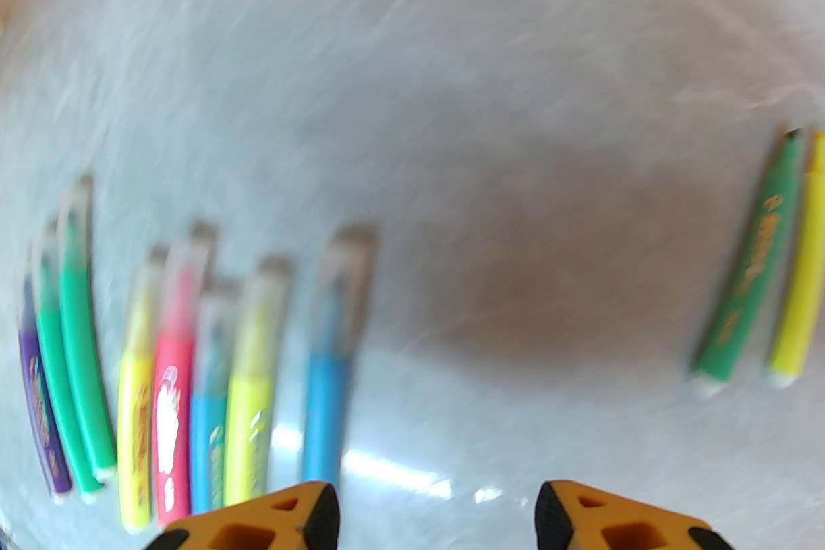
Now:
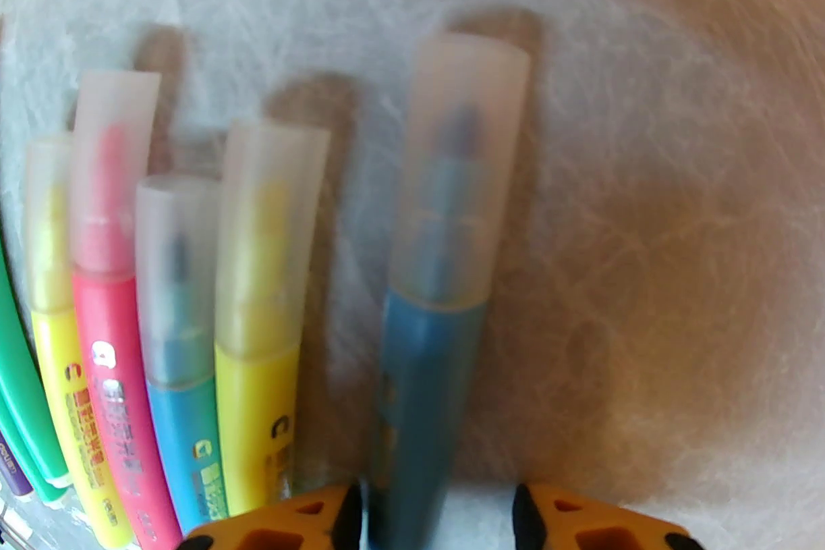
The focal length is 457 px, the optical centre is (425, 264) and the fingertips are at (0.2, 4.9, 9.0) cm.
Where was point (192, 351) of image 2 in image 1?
[219, 378]
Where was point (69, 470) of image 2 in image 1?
[118, 462]
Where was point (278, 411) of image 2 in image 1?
[258, 411]
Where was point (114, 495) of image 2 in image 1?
[146, 480]
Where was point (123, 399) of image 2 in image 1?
[176, 406]
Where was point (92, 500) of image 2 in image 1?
[129, 485]
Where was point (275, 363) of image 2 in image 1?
[259, 384]
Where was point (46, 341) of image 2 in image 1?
[129, 371]
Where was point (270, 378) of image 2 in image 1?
[256, 392]
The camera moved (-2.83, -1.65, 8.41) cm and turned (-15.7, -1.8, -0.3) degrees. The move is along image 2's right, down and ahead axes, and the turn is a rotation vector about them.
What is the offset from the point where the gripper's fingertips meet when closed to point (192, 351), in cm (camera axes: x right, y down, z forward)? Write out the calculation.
Match in image 1: (219, 378)
Lens distortion: too large to triangulate
Depth by eye ≈ 7.2 cm
Right of the camera ≈ -4.2 cm
Down from the camera ≈ 1.5 cm
Offset = (right, down, depth) - fingertips = (-4.2, 1.5, 7.2) - (0.2, 4.9, 9.0) = (-4.4, -3.4, -1.8) cm
Between the fingers? no
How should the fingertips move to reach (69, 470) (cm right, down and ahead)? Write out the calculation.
Match in image 1: (118, 462)
Lens distortion: small
Without the rotation = (118, 462) rotated by (15.7, 1.8, 0.3) degrees = (159, 322)
Parallax in y = 322 - 470 = -148 px
Pixels from centre = 322 - 264 = 58 px
Depth = (focal length * move down - pixels from centre * move ahead) / parallax = (457 * (-1.65) - 58 * 8.41) / (-148) = (-754.05 - 487.78) / (-148) = -1241.83 / (-148) = 8.4 cm
Right of the camera ≈ -10.0 cm
Down from the camera ≈ 5.8 cm
Offset = (right, down, depth) - fingertips = (-10.0, 5.8, 8.4) - (0.2, 4.9, 9.0) = (-10.2, 0.9, -0.6) cm
Between the fingers? no
